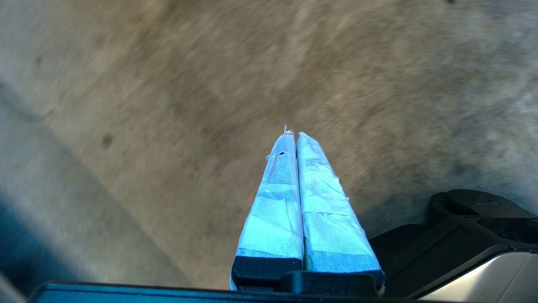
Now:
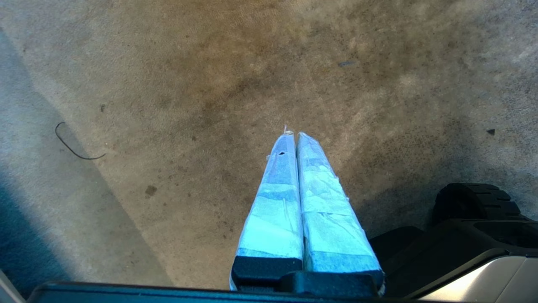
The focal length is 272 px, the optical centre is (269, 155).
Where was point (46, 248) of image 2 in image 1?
[19, 223]
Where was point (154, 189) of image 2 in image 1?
[110, 138]
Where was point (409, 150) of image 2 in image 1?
[365, 40]
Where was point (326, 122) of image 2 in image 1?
[269, 26]
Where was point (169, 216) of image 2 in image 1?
[131, 165]
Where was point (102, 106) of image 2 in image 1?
[39, 57]
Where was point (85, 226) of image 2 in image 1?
[51, 192]
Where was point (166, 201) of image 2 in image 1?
[125, 149]
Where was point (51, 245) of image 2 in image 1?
[23, 219]
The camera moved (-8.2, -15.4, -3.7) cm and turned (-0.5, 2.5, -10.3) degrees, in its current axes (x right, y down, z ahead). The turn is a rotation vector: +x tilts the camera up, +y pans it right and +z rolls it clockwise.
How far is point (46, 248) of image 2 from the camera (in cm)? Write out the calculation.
In image 1: (19, 223)
Lens distortion: small
Without the rotation = (19, 223) rotated by (0.5, -2.5, 10.3) degrees = (-12, 175)
Parallax in y = 175 - 248 = -73 px
Pixels from centre = 175 - 155 = 20 px
Depth = (focal length * move down - pixels from centre * move ahead) / parallax = (272 * (-15.4) - 20 * (-3.7)) / (-73) = (-4188.8 - (-74)) / (-73) = -4114.8 / (-73) = 56.4 cm
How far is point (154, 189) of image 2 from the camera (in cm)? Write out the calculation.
In image 1: (110, 138)
Lens distortion: small
Without the rotation = (110, 138) rotated by (0.5, -2.5, 10.3) degrees = (100, 105)
Parallax in y = 105 - 189 = -84 px
Pixels from centre = 105 - 155 = -50 px
Depth = (focal length * move down - pixels from centre * move ahead) / parallax = (272 * (-15.4) - (-50) * (-3.7)) / (-84) = (-4188.8 - 185) / (-84) = -4373.8 / (-84) = 52.1 cm
